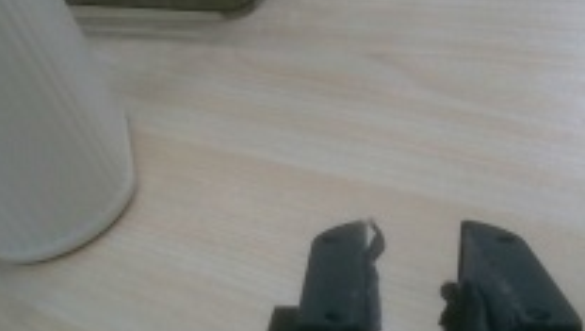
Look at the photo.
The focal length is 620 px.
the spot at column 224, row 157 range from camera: 9.8 in.
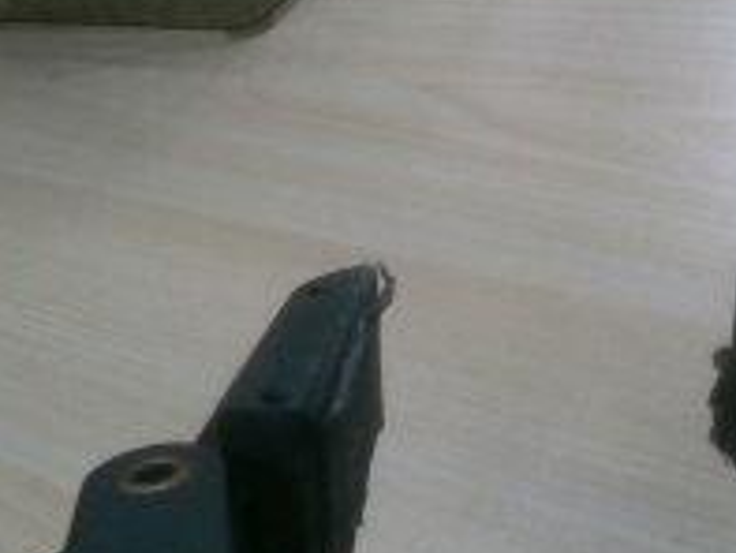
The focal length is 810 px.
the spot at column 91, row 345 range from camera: 8.9 in.
